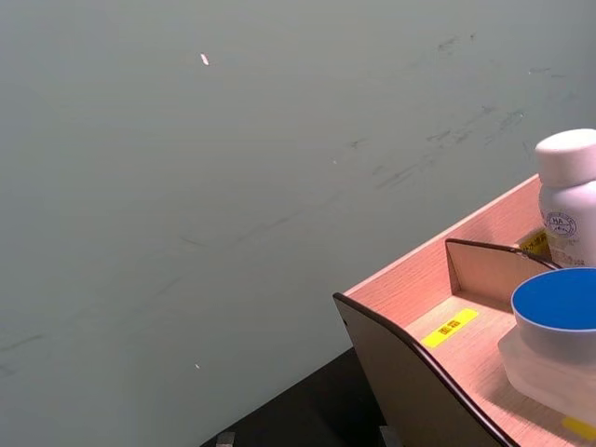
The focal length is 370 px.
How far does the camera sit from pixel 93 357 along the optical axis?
1.230ft

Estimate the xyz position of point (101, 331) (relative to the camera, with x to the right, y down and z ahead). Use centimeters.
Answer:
(-20.2, 11.5, 37.1)

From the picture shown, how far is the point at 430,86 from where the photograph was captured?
0.42 metres

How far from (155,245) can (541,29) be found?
1.691ft

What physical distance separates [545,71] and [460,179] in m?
0.18

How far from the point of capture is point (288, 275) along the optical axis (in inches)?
16.49

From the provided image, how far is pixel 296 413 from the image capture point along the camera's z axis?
14.98 inches

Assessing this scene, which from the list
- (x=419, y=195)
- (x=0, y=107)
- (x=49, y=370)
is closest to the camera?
(x=0, y=107)

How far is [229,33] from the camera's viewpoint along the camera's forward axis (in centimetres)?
33.8

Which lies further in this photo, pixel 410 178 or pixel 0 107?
pixel 410 178

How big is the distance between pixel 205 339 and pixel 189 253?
103 mm

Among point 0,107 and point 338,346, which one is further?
point 338,346

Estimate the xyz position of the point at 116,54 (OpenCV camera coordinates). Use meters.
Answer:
(-0.158, -0.142, 0.315)

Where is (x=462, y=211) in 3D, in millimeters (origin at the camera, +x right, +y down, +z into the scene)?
(211, -8, 473)

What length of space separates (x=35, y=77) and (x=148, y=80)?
88 millimetres

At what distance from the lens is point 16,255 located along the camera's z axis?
0.33 meters

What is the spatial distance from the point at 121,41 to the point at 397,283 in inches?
12.90

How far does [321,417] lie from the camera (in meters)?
0.36

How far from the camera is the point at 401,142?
0.42 metres

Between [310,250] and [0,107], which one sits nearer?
[0,107]

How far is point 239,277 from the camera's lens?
15.83 inches

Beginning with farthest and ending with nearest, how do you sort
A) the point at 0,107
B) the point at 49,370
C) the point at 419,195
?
the point at 419,195, the point at 49,370, the point at 0,107

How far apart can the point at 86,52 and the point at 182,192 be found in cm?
14.3
